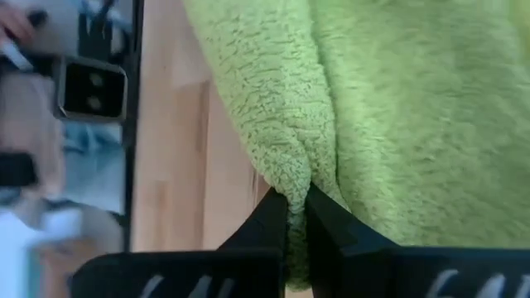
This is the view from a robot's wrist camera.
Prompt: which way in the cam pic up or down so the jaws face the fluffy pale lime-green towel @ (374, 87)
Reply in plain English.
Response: The answer is up.

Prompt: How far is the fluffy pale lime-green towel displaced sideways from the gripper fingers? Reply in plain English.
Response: Roughly 33 millimeters to the right for the fluffy pale lime-green towel.

